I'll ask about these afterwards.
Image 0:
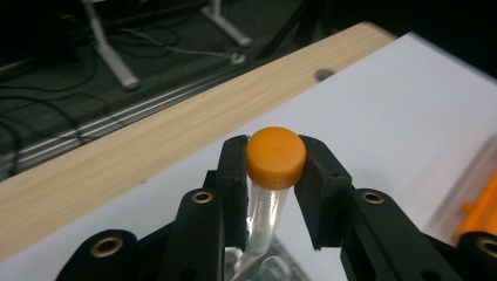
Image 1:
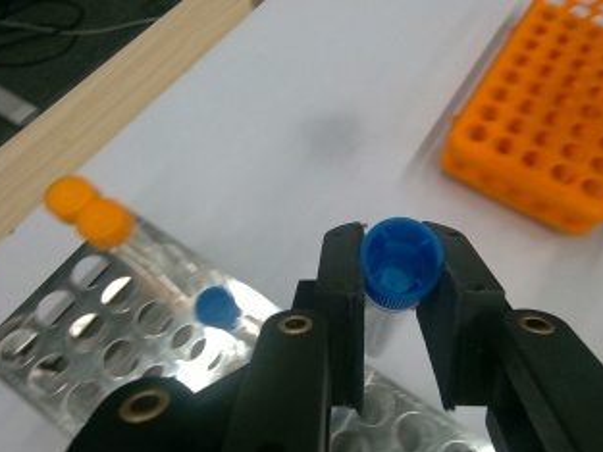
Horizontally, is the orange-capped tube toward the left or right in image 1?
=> left
